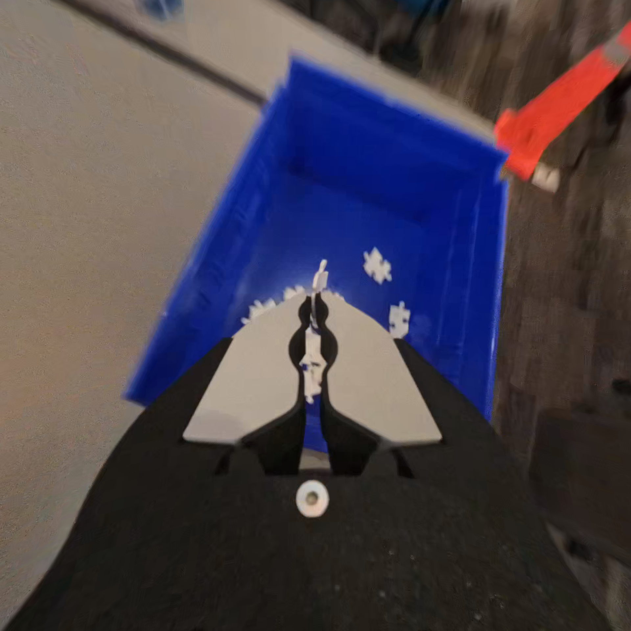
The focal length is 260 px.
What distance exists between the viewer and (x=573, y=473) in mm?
923

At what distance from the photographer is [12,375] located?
8.18 inches

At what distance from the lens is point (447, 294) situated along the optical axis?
25.0cm

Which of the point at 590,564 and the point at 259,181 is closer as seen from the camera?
the point at 259,181

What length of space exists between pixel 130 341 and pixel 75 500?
12.2 cm

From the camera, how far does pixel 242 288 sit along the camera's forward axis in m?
0.26

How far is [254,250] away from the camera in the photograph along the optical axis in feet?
0.89

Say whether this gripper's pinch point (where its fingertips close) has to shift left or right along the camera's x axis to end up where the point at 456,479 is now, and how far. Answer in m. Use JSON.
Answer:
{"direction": "right", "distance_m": 0.030}

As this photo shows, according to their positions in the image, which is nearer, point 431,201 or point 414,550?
point 414,550

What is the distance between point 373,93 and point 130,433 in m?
0.29

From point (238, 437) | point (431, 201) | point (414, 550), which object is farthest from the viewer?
point (431, 201)

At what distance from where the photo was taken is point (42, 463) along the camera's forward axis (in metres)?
0.20

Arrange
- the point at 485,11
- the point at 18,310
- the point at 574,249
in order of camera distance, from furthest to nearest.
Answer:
the point at 485,11
the point at 574,249
the point at 18,310

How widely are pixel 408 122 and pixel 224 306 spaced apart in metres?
0.23

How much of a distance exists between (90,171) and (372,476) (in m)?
0.35

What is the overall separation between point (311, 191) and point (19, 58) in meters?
0.32

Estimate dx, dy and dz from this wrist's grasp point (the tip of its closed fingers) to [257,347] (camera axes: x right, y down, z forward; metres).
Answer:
(-0.019, 0.021, -0.053)

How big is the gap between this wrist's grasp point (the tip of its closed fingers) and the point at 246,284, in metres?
0.14

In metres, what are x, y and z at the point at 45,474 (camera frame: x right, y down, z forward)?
(-0.203, 0.119, 0.199)

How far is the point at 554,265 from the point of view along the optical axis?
1.31 meters

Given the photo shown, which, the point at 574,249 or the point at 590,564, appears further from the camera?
the point at 574,249

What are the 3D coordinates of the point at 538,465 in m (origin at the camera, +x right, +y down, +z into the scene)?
(0.865, 0.584, 1.029)

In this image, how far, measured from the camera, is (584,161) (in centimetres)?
154.4

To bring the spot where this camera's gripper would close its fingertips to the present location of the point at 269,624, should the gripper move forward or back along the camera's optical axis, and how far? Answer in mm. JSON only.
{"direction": "back", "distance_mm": 107}

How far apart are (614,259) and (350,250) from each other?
6.273ft

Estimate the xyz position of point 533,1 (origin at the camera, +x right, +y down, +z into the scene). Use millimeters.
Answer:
(1527, -2194, 1851)

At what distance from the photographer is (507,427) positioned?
1059 millimetres
